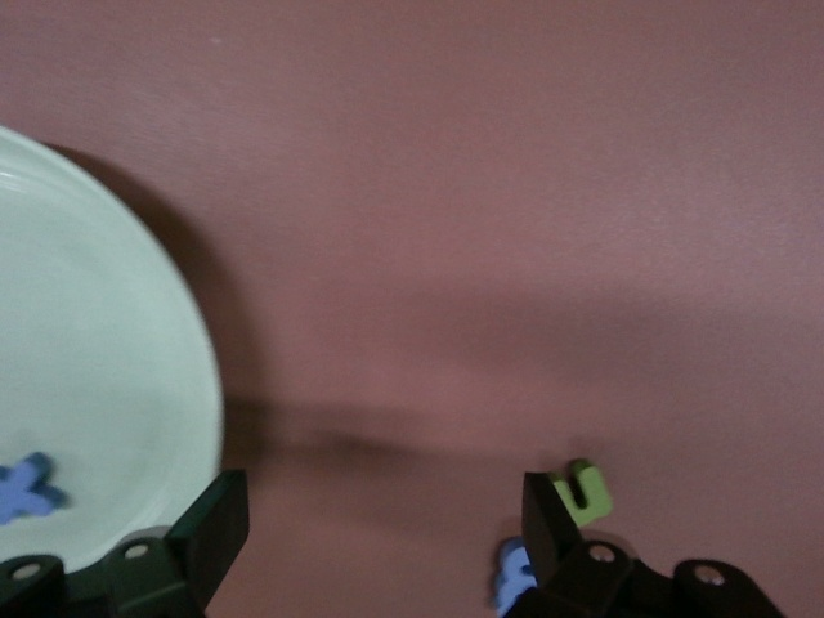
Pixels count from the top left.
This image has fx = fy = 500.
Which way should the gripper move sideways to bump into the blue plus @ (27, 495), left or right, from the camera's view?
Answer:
Left
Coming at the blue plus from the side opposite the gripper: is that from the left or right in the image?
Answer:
Left
